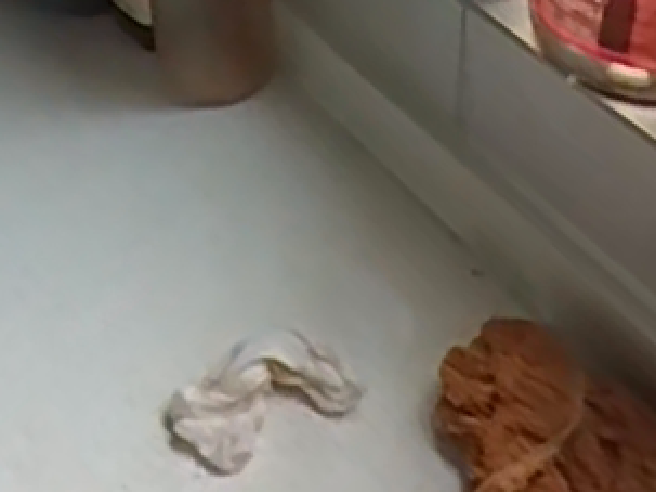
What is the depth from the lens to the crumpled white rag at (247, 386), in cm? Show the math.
Edges: (173, 441), (335, 356)
Real size parallel to the image plane ≈ 8.9 cm
Apparent size = √((335 - 173)² + (441 - 356)²) = 183 px
Focal length ≈ 1270 px
Depth = focal length × real size / apparent size = 1270 × 8.9 / 183 = 61.8 cm
